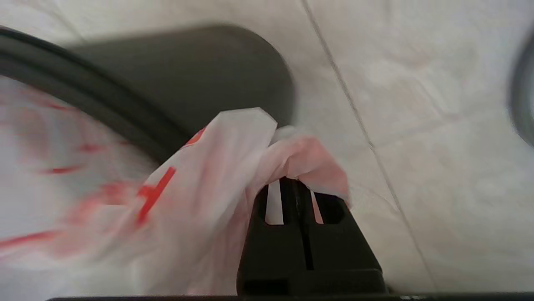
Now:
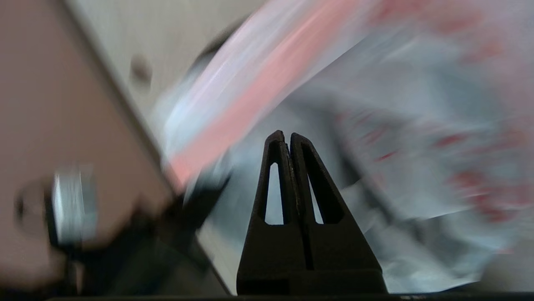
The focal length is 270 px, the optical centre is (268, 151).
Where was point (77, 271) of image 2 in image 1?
out of view
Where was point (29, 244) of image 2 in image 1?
out of view
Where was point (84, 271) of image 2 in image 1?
out of view
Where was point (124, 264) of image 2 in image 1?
out of view
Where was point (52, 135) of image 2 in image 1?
out of view
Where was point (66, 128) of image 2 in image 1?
out of view
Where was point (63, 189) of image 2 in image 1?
out of view
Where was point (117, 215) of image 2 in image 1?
out of view
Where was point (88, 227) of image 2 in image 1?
out of view
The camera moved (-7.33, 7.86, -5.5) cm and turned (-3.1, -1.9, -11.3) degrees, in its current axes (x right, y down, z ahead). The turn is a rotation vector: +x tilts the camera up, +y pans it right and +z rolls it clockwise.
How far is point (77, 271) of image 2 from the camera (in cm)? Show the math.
Same point in image 1: out of view, so can't triangulate
Depth ≈ 20.8 cm
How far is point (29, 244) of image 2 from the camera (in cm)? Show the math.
Same point in image 1: out of view, so can't triangulate
Depth ≈ 47.5 cm
